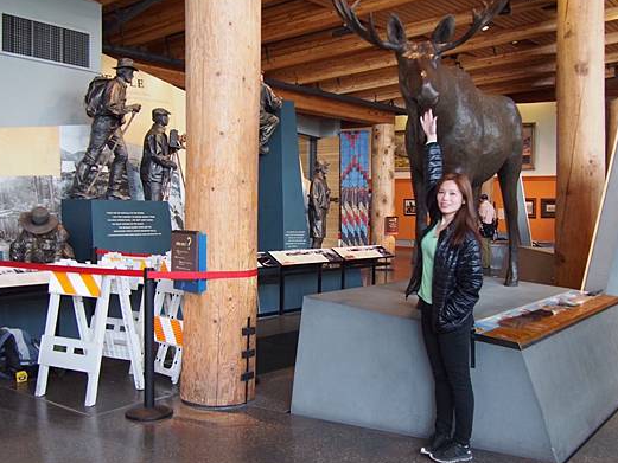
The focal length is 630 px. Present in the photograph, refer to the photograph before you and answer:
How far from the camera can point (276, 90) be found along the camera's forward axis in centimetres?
1277

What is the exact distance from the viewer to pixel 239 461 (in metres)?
2.84

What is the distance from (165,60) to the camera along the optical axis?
34.5 feet

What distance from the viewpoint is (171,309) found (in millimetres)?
4448

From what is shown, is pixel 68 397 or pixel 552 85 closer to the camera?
pixel 68 397

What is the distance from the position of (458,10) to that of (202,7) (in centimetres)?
684

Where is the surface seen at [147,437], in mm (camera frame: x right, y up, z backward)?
(-804, -1029, -3165)

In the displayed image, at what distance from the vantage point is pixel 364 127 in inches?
651

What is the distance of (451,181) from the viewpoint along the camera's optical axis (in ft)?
9.19

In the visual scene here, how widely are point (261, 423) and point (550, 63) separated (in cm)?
1077

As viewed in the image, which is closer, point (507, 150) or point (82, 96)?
point (507, 150)

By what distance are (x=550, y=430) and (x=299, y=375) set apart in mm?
1375

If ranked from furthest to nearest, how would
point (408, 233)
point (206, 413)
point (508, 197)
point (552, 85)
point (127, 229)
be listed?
point (408, 233), point (552, 85), point (127, 229), point (508, 197), point (206, 413)

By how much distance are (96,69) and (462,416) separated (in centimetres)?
733

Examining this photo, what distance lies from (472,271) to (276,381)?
200 centimetres

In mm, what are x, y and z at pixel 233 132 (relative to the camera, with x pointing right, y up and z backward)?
(-437, 574, -3647)

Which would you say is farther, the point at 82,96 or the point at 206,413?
the point at 82,96

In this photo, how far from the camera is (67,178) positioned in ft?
26.1

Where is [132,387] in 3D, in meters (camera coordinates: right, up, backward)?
(-1.16, -1.03, -4.16)

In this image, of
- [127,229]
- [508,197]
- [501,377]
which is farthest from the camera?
[127,229]

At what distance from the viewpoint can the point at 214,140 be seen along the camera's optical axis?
363 cm

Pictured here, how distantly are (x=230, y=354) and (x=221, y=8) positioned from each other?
1991 mm

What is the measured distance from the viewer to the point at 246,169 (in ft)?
12.2
